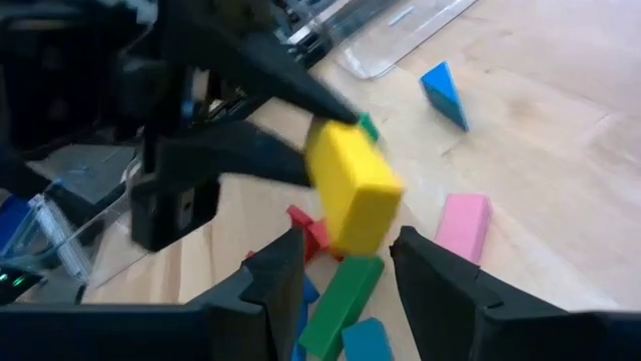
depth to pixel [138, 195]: 6.2 inches.
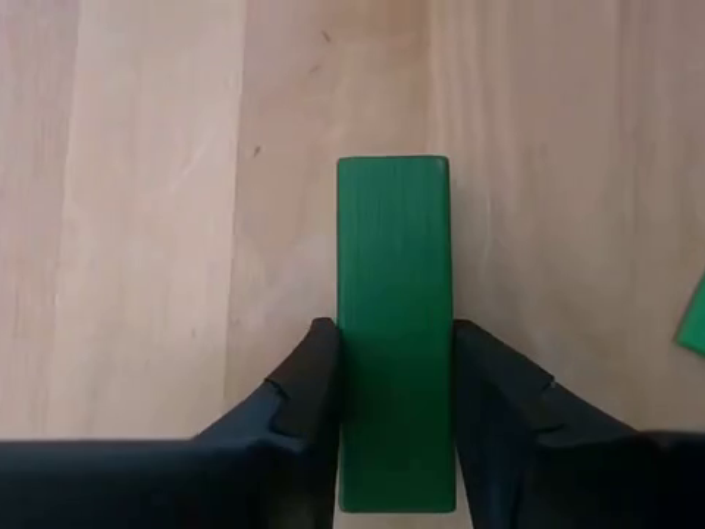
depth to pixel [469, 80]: 4.5 inches.
